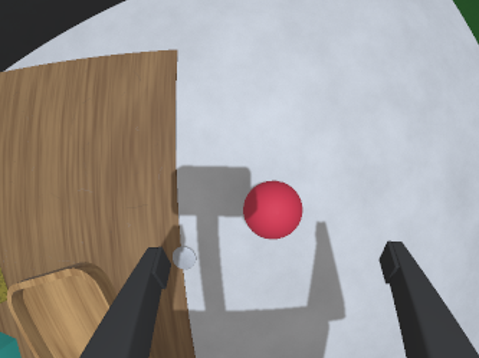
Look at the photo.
Left or right of the claw is point (114, 220)?
Answer: Left.
fingertips to the coin located at (184, 258), forward component along the gripper's pointing direction only?
Answer: Roughly 48 mm.
Estimate the straight-line distance from the gripper tips to the tray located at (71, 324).
Answer: Roughly 221 mm.
Sideways, where's the coin located at (184, 258) compared to the fingertips?
Answer: Left by 68 mm.
Need to know: does aligning with point (92, 249) require a leftward move of the jaws? Yes or no?
Answer: Yes.
How far ahead of the fingertips is the ball, measured along the gripper's pointing direction?
Answer: Roughly 55 mm.
If the hand keeps moving straight where it points, how far until the fingertips are level with point (92, 249)?
Answer: Roughly 42 mm.
